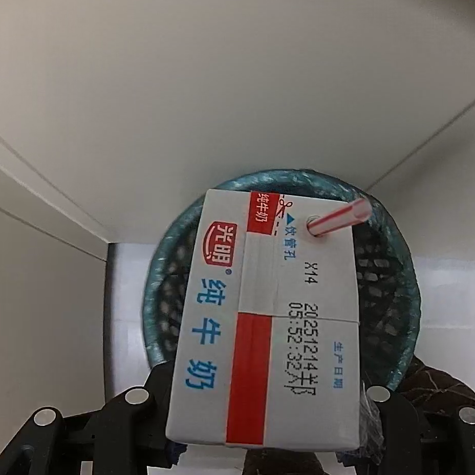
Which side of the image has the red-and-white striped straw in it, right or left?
Right.
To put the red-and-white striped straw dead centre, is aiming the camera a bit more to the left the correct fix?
No.
